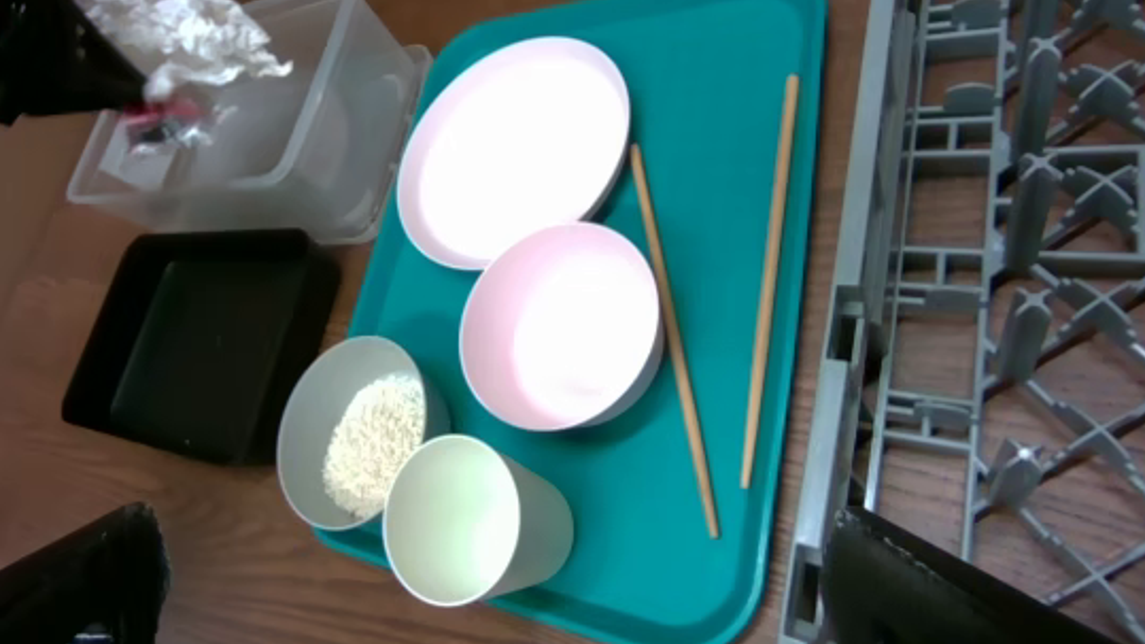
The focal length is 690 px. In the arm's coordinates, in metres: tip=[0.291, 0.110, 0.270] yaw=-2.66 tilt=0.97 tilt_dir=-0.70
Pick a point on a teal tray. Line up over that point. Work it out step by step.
Teal tray: at (710, 188)
Where the gripper would land: (786, 596)
Offset right in the picture ≈ -0.006 m
Offset up in the picture ≈ 0.224 m
Picture right, in the arm's axes = (cos(yaw), sin(yaw)) = (cos(-2.66), sin(-2.66)) = (-0.886, -0.463)
Picture up, in the arm's axes = (-sin(yaw), cos(yaw)) = (0.463, -0.886)
Move = offset right · picture right + offset up · picture up = -0.006 · (-0.886, -0.463) + 0.224 · (0.463, -0.886) = (0.109, -0.196) m
Target = tip + move = (0.291, 0.110) + (0.109, -0.196) = (0.400, -0.086) m
Distance to move = √(0.109² + (-0.196)²) = 0.224 m
Lined up before moving (within 0.02 m)? 0.224 ≥ 0.02, so no
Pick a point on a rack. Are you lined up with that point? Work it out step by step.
Rack: at (1031, 188)
Where the gripper would land: (786, 596)
Offset right in the picture ≈ 0.120 m
Offset up in the picture ≈ 0.134 m
Picture right, in the arm's axes = (cos(yaw), sin(yaw)) = (cos(-2.66), sin(-2.66)) = (-0.886, -0.463)
Picture up, in the arm's axes = (-sin(yaw), cos(yaw)) = (0.463, -0.886)
Move = offset right · picture right + offset up · picture up = 0.120 · (-0.886, -0.463) + 0.134 · (0.463, -0.886) = (-0.044, -0.174) m
Target = tip + move = (0.291, 0.110) + (-0.044, -0.174) = (0.247, -0.064) m
Distance to move = √((-0.044)² + (-0.174)²) = 0.179 m
Lined up (within 0.02 m)? 0.179 ≥ 0.02, so no
